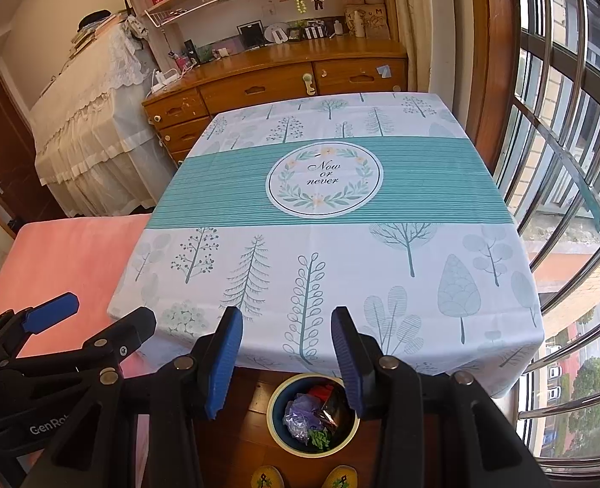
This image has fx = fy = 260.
Query: Distance from camera to the spot at pixel (454, 215) minus distance to the spot at pixel (393, 430): what is it (inches)? Just the number.
Result: 12.6
Query: Distance from camera to the spot at pixel (256, 431) minus distance to the spot at pixel (453, 130): what is it (inches)? Just the number.
Result: 9.7
Query: Distance from camera to the spot at pixel (344, 135) minus distance to the spot at pixel (168, 381): what is it (inches)? Just the number.
Result: 18.8
Query: What distance separates the spot at pixel (351, 385) from the camera (inches)? Just the number.
Result: 3.2
Query: In three-dimensional space, how far apart are the spot at pixel (454, 215) and the spot at pixel (393, 430) (inches)? Just the number.
Result: 15.9
